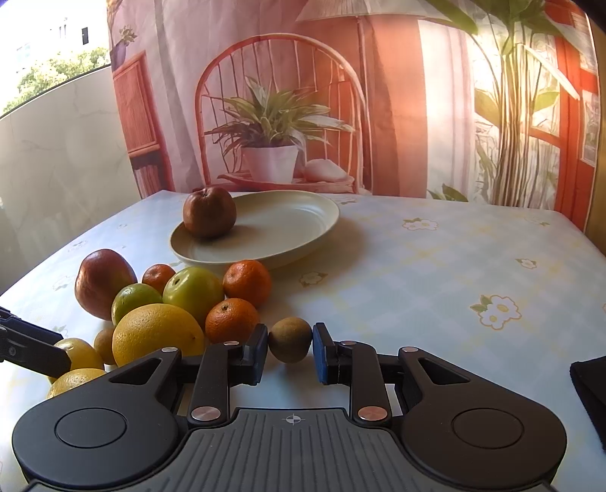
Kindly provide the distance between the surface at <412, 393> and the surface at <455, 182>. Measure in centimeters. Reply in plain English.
The distance from the surface at <412, 393> to the surface at <455, 182> is 51.1 centimeters.

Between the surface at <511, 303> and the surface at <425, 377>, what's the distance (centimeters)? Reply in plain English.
A string stretched from the surface at <511, 303> to the surface at <425, 377> would measure 17.8 centimeters.

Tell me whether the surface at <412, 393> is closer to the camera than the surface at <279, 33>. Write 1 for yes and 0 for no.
1

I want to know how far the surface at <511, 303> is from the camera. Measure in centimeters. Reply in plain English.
Along the camera's viewing axis, the surface at <511, 303> is 17.7 centimeters out.

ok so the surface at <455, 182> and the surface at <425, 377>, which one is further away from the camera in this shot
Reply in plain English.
In terms of distance to the camera, between the surface at <455, 182> and the surface at <425, 377> the larger belongs to the surface at <455, 182>.

